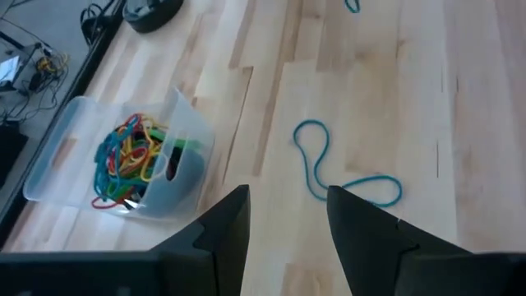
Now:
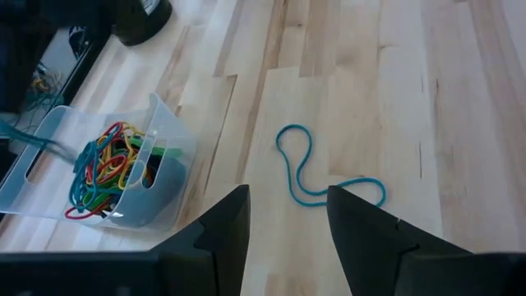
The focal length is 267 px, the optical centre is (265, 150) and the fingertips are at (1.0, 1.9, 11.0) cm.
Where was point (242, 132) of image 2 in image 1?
[260, 126]
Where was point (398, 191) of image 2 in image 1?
[414, 188]
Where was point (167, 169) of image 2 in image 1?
[187, 161]
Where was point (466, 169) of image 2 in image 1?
[483, 168]
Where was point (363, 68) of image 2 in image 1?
[382, 64]
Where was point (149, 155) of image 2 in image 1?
[171, 150]
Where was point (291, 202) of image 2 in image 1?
[309, 196]
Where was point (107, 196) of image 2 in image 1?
[130, 187]
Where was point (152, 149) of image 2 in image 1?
[174, 143]
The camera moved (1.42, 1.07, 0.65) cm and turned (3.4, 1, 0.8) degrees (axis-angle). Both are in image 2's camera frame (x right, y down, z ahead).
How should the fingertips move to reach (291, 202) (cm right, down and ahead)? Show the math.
Same point in image 1: (309, 196)
Lens distortion: small, but the shift is too small to rely on once the turn is undone
Depth ≈ 25.1 cm
Right of the camera = (x - centre x) × depth / focal length = (291 - 265) × 25.1 / 267 = 2.4 cm
Down from the camera = (y - centre y) × depth / focal length = (202 - 150) × 25.1 / 267 = 4.9 cm
From the fingertips = (right, down, depth) - fingertips = (2.4, 4.9, 25.1) - (1.0, 1.9, 11.0) = (1.4, 3.0, 14.1) cm
If I closed now, would that point be between the fingertips? no
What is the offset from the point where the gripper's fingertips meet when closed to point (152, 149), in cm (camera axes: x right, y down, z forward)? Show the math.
Same point in image 1: (174, 143)
Lens distortion: small
With the camera's turn undone = (174, 143) rotated by (-3.4, -1, -0.8) degrees = (169, 160)
Shift in x = 169 - 152 = 17 px
Pixels from centre = 169 - 265 = -96 px
Depth = (focal length × move right - pixels from centre × move ahead) / shift = (267 × 1.42 - (-96) × 0.65) / 17 = (379.14 - (-62.4)) / 17 = 441.54 / 17 = 26.0 cm
Right of the camera = (x - centre x) × depth / focal length = (152 - 265) × 26.0 / 267 = -11.0 cm
Down from the camera = (y - centre y) × depth / focal length = (149 - 150) × 26.0 / 267 = -0.1 cm
From the fingertips = (right, down, depth) - fingertips = (-11.0, -0.1, 26.0) - (1.0, 1.9, 11.0) = (-12.0, -2.0, 15.0) cm
If I closed now, would that point be between the fingertips? no
